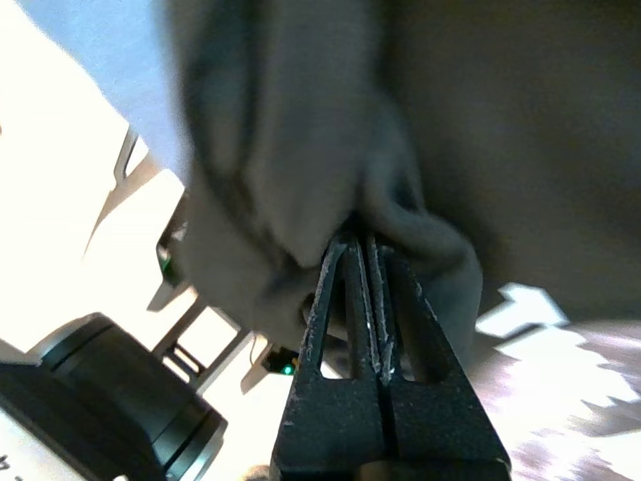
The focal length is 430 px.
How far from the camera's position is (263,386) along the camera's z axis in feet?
2.438

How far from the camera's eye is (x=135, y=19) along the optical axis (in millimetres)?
138

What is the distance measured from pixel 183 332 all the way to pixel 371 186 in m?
0.635

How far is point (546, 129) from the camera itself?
0.442 ft

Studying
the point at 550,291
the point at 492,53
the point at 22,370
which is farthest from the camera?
the point at 22,370

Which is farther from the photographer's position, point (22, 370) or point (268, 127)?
point (22, 370)

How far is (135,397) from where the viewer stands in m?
0.349

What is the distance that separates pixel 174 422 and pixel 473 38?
0.353m

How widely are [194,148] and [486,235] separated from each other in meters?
0.109

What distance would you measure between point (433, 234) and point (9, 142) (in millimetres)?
1348

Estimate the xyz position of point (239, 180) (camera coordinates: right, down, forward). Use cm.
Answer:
(-2.9, -2.1, 15.2)

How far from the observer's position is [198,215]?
0.163 metres

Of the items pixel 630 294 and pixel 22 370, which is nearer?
pixel 630 294

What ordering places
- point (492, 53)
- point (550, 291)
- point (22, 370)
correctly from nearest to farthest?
point (492, 53) < point (550, 291) < point (22, 370)

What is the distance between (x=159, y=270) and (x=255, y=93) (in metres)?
0.638

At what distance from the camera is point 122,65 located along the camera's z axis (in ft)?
0.502

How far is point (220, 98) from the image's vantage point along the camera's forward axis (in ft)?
0.455

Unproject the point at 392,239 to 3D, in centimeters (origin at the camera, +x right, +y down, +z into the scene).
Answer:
(2.4, 0.0, 14.4)

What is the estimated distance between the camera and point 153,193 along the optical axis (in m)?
0.643

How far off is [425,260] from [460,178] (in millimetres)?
31

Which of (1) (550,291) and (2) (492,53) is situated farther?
(1) (550,291)

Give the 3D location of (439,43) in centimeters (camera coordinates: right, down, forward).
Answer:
(3.6, -6.0, 12.9)

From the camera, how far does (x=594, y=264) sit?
153 mm
